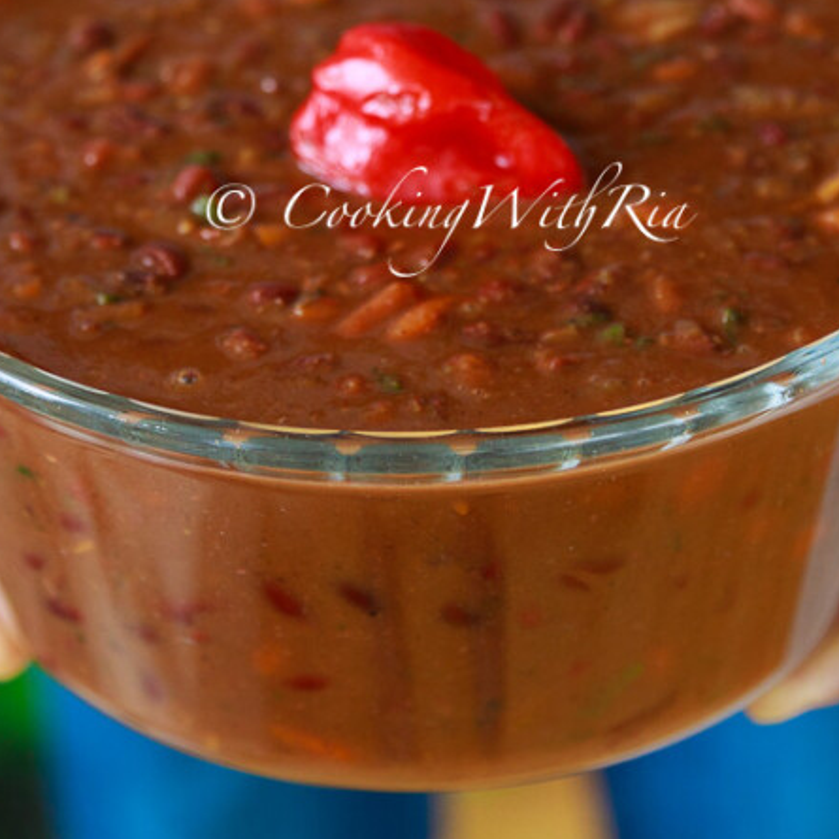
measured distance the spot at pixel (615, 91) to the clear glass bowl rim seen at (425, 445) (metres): 0.118
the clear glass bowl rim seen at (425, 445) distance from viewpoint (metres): 0.401
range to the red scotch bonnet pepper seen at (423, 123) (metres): 0.462
